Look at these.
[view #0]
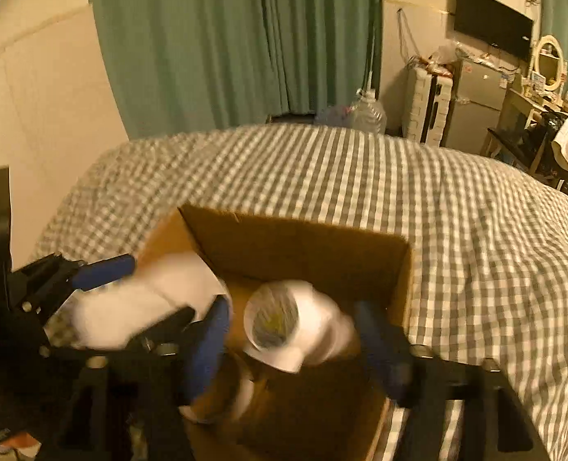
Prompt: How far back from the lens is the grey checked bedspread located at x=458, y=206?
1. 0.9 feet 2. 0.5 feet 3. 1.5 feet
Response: 1

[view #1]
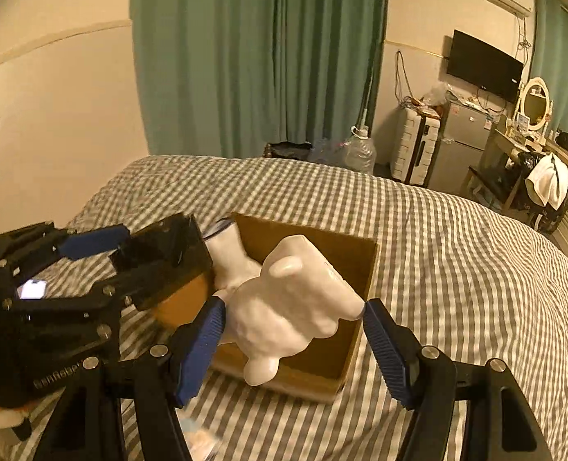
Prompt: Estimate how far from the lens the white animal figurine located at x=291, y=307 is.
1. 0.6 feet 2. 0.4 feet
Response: 2

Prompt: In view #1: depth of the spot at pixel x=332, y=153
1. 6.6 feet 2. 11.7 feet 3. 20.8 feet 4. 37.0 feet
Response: 1

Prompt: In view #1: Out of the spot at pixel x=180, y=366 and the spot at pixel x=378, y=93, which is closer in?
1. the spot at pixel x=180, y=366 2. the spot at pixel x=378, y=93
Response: 1

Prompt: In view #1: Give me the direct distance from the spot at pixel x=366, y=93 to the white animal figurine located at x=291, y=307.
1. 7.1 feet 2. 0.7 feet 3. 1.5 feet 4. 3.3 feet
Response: 1

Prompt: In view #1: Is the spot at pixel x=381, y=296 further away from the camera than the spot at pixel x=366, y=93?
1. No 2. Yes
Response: 1

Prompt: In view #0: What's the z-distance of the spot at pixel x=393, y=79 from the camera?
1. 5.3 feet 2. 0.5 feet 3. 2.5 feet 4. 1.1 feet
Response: 1

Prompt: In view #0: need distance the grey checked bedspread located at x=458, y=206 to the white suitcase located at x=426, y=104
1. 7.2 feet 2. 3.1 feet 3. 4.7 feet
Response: 3

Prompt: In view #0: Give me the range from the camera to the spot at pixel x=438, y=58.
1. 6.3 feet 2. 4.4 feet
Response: 2

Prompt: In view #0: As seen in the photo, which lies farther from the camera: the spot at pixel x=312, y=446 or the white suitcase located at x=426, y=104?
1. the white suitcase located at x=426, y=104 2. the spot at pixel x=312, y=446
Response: 1

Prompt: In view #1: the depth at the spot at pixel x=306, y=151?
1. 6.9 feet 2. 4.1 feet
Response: 1

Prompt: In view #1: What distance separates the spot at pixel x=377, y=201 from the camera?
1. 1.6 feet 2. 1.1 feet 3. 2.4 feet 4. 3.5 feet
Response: 1

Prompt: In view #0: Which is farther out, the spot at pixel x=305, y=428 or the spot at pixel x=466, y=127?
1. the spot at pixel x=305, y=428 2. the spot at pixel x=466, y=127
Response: 2

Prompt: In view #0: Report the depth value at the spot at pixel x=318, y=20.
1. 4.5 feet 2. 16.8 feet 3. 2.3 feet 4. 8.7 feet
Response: 1

